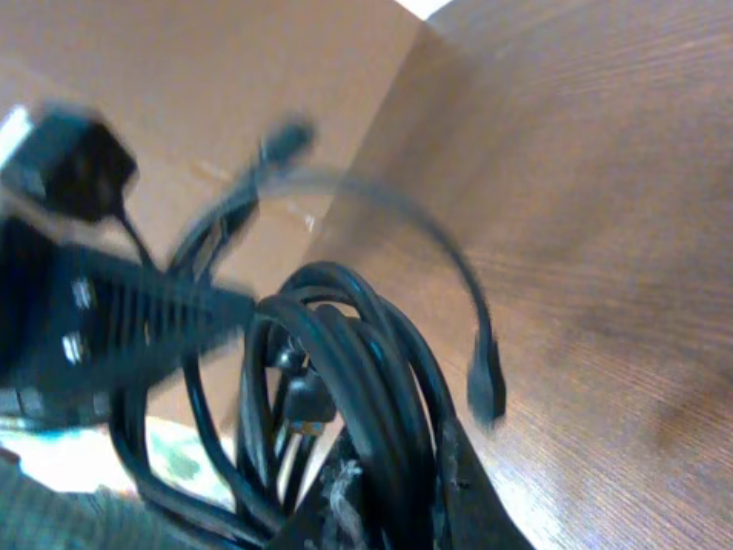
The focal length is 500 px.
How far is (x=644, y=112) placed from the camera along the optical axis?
312mm

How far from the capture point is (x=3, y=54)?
2.353 ft

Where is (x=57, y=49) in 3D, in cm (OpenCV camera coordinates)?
(-43.6, -31.9, 73.5)

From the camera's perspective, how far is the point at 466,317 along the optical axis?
1.263 ft

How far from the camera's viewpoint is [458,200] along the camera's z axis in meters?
0.48

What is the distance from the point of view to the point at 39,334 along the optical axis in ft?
0.62

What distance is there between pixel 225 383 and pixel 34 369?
2.374 feet

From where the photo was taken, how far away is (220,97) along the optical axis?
81.1 centimetres

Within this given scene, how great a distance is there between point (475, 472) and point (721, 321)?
20.2cm

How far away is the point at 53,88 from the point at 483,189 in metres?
0.65

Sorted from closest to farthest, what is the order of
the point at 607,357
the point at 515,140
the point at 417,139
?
the point at 607,357, the point at 515,140, the point at 417,139

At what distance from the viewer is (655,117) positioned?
0.990 feet

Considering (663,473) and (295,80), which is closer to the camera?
(663,473)

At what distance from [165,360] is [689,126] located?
300mm

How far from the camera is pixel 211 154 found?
32.32 inches

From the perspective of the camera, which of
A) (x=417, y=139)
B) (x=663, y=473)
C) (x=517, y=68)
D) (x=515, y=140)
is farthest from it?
(x=417, y=139)

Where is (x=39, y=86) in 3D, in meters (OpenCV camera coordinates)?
(-0.461, -0.267, 0.736)

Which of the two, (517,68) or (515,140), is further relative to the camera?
(517,68)

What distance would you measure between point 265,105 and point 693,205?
717 mm

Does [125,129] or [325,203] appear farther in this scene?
[325,203]

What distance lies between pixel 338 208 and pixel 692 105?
0.60 metres

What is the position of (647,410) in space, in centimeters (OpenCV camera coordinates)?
(13.3, 6.4, 22.5)

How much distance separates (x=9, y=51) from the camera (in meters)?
0.72
